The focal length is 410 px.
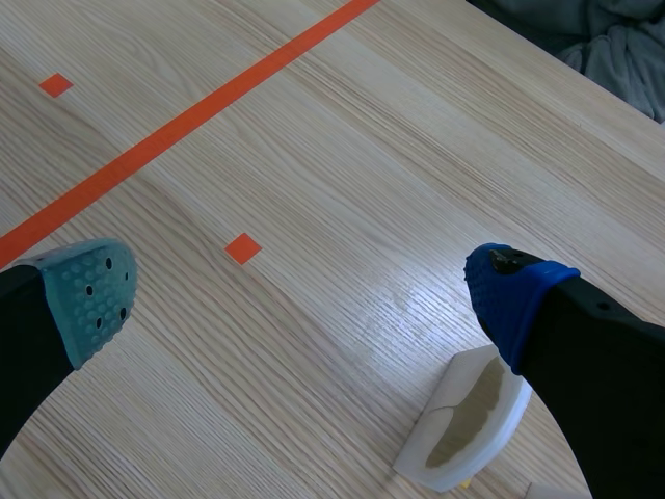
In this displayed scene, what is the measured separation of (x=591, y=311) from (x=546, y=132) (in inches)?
14.96

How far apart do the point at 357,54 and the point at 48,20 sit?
0.943ft

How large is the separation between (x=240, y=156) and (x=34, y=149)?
0.514ft

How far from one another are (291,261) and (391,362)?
10.2 centimetres

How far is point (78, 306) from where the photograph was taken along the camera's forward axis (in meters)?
0.093

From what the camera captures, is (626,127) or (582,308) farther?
(626,127)

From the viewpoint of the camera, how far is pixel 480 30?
0.444 metres

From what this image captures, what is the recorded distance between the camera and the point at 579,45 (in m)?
0.599

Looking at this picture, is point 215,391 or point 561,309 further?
point 215,391

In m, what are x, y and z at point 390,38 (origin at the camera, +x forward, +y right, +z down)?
(0.418, 0.053, -0.217)

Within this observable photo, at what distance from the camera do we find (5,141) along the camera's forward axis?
1.018 ft

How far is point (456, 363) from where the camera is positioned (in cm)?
27.7

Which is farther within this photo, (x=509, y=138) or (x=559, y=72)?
(x=559, y=72)

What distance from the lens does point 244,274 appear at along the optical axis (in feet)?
0.966

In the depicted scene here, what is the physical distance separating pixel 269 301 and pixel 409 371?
11.0 centimetres

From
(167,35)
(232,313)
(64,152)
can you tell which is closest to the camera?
(232,313)

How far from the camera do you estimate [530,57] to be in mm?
437

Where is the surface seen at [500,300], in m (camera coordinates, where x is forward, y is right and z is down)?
(0.098, 0.039, 0.013)

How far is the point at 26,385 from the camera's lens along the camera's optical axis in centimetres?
8.3

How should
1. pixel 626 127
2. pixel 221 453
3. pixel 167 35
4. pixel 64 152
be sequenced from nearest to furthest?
pixel 221 453
pixel 64 152
pixel 167 35
pixel 626 127

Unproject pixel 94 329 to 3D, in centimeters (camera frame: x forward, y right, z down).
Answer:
(9.8, -6.0, 2.0)

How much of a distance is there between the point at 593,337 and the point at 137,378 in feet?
0.864

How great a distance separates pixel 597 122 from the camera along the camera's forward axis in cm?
41.2
